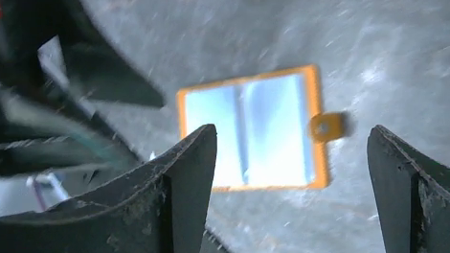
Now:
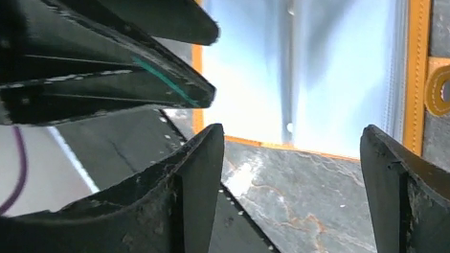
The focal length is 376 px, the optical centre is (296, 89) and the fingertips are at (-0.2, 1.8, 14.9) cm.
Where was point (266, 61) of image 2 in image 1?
[228, 130]
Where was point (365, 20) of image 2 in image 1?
[284, 95]
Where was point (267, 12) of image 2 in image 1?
[227, 99]
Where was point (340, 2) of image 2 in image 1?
[269, 87]
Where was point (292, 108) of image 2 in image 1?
[247, 159]
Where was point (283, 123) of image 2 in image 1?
[242, 171]
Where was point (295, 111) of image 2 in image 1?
[249, 161]
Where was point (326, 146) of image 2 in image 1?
[270, 180]
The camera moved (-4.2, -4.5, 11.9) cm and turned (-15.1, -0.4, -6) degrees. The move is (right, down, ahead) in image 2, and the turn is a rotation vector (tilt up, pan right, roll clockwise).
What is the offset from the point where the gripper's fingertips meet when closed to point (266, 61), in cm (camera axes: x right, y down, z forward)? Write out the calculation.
Same point in image 1: (228, 130)
Lens distortion: small
With the camera's turn undone = (228, 130) rotated by (15.1, 0.4, 6) degrees = (231, 23)
Parallax in y = 23 - 61 = -38 px
Pixels from centre = 23 - 89 = -66 px
Depth = (focal length · move down - pixels from centre · move ahead) / parallax = (376 · (-4.5) - (-66) · 11.9) / (-38) = (-1692 - (-785.4)) / (-38) = -906.6 / (-38) = 23.9 cm
Right of the camera = (x - centre x) · depth / focal length = (266 - 296) · 23.9 / 376 = -1.9 cm
Down from the camera = (y - centre y) · depth / focal length = (61 - 89) · 23.9 / 376 = -1.8 cm
From the fingertips = (right, down, depth) - fingertips = (-1.9, -1.8, 23.9) - (-0.2, 1.8, 14.9) = (-1.7, -3.6, 9.0) cm
Between the fingers? no
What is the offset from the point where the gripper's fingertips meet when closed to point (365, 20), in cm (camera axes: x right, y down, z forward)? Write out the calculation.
Same point in image 1: (284, 95)
Lens distortion: small
With the camera's turn undone = (284, 95) rotated by (15.1, 0.4, 6) degrees = (291, -7)
Parallax in x = 291 - 365 = -74 px
Pixels from centre = 291 - 296 = -5 px
Depth = (focal length · move right - pixels from centre · move ahead) / parallax = (376 · (-4.2) - (-5) · 11.9) / (-74) = (-1579.2 - (-59.5)) / (-74) = -1519.7 / (-74) = 20.5 cm
Right of the camera = (x - centre x) · depth / focal length = (365 - 296) · 20.5 / 376 = 3.8 cm
Down from the camera = (y - centre y) · depth / focal length = (20 - 89) · 20.5 / 376 = -3.8 cm
From the fingertips = (right, down, depth) - fingertips = (3.8, -3.8, 20.5) - (-0.2, 1.8, 14.9) = (4.0, -5.6, 5.6) cm
Between the fingers? no
